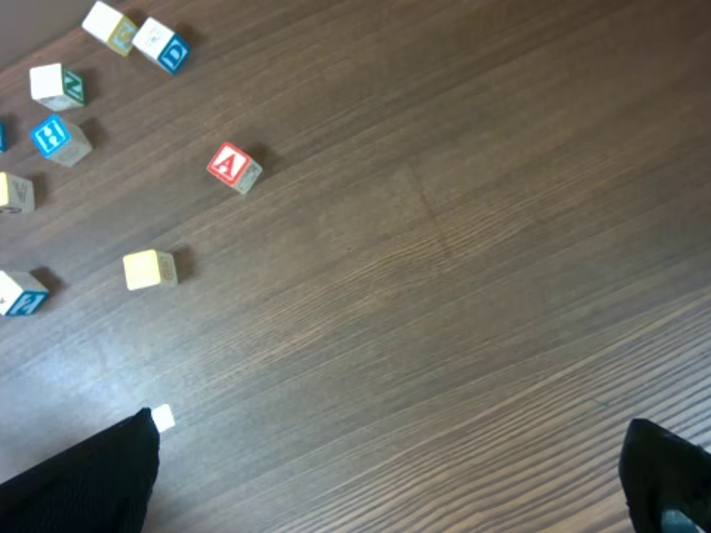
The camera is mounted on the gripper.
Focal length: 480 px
Find the depth of pixel x=397, y=498. Answer in centimetres. -> about 40.2 cm
Give the depth of pixel x=579, y=250 relative to the camera. Answer in centimetres. -> about 40.0 cm
What depth does the camera see pixel x=276, y=502 at? Answer in centimetres. -> about 41.8 cm
What is the depth value of pixel x=14, y=99? Answer in centimetres. -> about 49.7 cm
